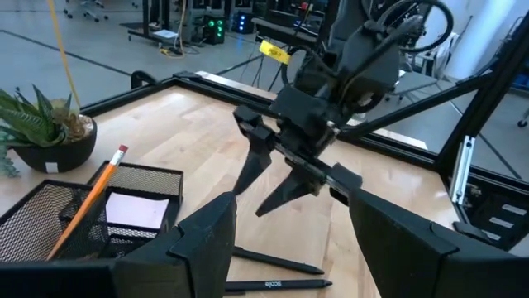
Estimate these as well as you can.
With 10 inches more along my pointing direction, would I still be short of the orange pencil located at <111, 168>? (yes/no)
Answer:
no
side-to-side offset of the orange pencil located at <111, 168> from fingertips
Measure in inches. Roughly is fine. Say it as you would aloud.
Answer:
six inches left
